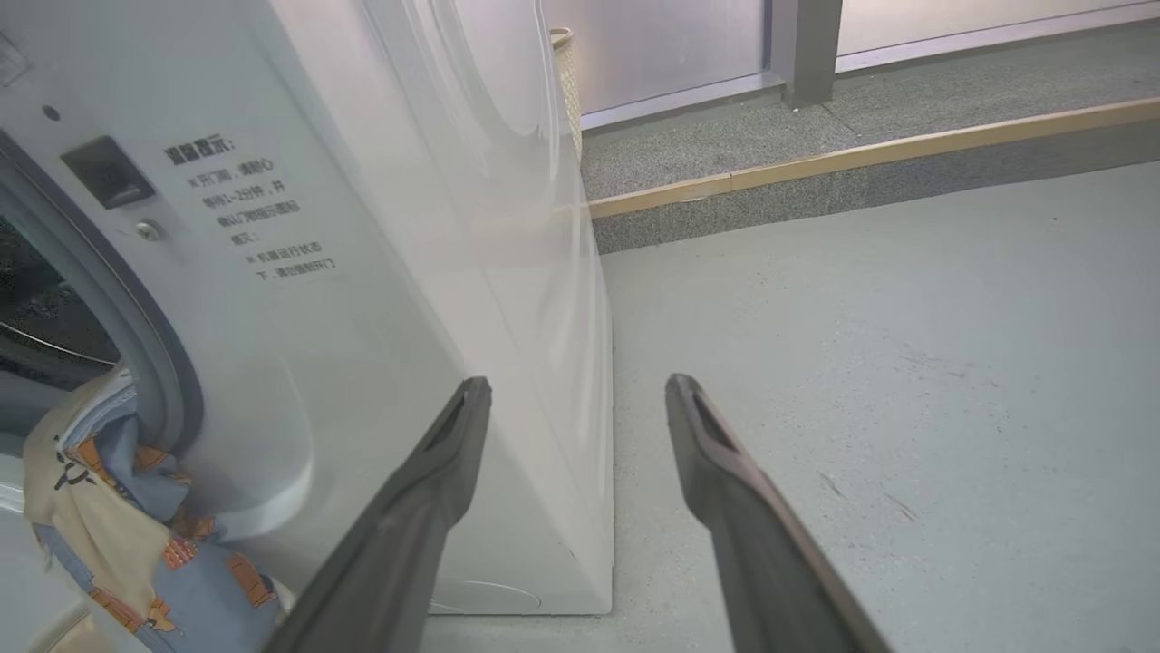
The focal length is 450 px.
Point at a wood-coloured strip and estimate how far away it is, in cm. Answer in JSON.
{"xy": [861, 154], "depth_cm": 68.1}
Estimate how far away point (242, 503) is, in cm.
29.8
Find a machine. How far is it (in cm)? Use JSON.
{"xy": [362, 318], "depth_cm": 15.5}
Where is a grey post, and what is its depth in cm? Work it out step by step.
Location: (807, 45)
Endpoints: (768, 54), (836, 54)
Span in pixels = 836 - 768 = 68 px
Physical span ~ 11.8 cm
Depth = focal length * physical span / span in pixels = 450 * 11.8 / 68 = 78.1 cm
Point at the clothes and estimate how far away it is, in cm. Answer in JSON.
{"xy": [110, 508], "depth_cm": 23.2}
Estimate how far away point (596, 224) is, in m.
0.76
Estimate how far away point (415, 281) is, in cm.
14.7
